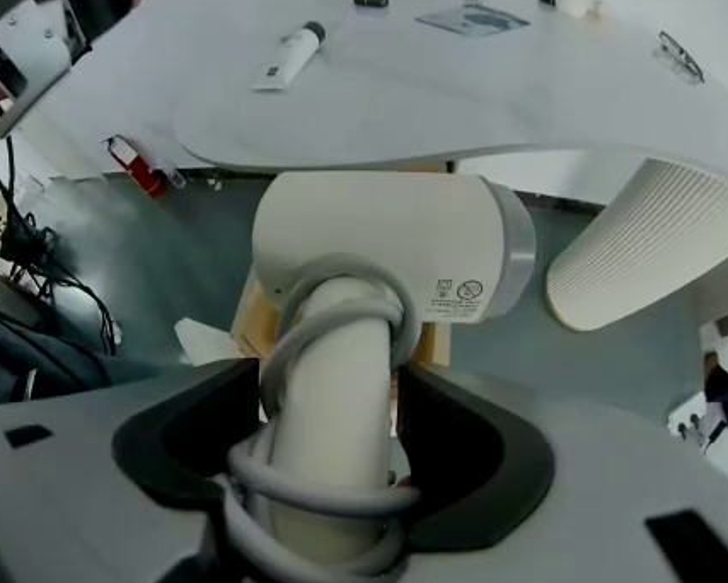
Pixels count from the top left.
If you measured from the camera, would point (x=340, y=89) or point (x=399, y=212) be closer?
Point (x=399, y=212) is closer to the camera.
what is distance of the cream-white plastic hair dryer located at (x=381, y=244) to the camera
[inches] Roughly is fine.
Its depth is about 4 inches.
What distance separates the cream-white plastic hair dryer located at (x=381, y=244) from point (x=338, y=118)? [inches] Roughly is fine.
approx 6 inches
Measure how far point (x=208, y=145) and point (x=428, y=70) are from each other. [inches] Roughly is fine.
Roughly 9 inches in a straight line.
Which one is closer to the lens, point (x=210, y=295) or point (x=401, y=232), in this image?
That's point (x=401, y=232).
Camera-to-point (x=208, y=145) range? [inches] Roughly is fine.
7 inches from the camera.
